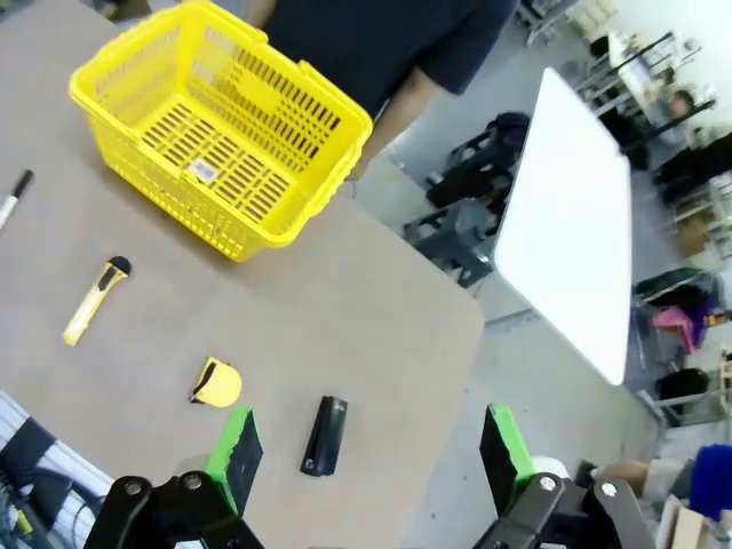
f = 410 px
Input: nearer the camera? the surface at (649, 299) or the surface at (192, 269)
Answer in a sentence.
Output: Pretty sure it's the surface at (192, 269).
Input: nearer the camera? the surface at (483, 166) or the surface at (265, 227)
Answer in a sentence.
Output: Pretty sure it's the surface at (265, 227).
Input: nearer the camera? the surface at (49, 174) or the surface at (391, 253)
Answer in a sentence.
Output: Pretty sure it's the surface at (49, 174).
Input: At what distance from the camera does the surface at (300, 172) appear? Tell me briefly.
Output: 0.667 meters from the camera.
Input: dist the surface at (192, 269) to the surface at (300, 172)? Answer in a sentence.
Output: That's roughly 0.240 meters.
